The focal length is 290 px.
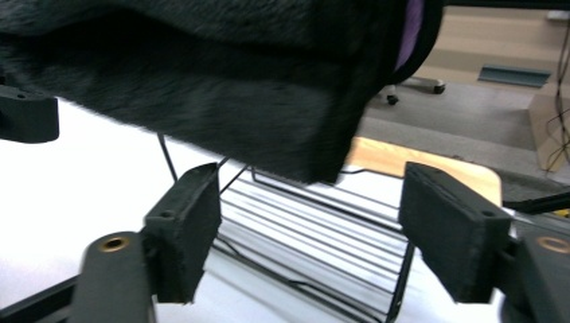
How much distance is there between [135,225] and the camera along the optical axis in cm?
33.1

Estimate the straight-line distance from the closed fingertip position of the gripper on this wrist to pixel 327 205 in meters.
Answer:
0.238

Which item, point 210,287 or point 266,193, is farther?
point 266,193

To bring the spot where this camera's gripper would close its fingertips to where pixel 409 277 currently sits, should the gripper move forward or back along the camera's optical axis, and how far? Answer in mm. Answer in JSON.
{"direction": "forward", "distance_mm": 153}

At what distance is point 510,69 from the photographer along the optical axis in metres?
1.109

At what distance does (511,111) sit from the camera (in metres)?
1.617

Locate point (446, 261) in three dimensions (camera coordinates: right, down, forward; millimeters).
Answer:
(43, 27, 78)

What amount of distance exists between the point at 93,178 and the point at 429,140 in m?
1.444

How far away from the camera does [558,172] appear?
4.011 feet

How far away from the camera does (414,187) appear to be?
9.2cm

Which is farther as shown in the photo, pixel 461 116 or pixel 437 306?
pixel 461 116

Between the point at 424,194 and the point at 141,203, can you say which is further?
the point at 141,203

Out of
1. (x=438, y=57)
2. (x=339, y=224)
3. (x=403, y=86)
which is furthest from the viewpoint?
(x=403, y=86)

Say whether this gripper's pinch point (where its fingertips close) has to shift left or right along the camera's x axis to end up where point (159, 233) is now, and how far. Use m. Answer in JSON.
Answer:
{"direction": "left", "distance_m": 0.037}

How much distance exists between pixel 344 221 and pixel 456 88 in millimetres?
1922

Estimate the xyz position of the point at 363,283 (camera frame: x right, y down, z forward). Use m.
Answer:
(0.072, 0.111, 0.265)

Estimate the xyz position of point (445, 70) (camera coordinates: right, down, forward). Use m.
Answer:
(0.682, -0.383, 1.228)

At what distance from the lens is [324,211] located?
0.335 m

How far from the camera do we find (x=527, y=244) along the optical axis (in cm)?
6.1

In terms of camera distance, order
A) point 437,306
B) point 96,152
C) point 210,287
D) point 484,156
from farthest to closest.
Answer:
point 484,156, point 96,152, point 210,287, point 437,306

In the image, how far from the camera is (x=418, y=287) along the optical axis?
25.8 cm

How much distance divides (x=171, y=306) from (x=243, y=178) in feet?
0.567

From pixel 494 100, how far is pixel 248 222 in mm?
1944

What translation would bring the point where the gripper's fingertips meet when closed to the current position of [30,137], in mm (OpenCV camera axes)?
(-133, -18, 29)

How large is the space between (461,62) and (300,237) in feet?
4.001

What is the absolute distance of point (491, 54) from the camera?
1.111 meters

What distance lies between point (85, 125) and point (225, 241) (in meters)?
0.387
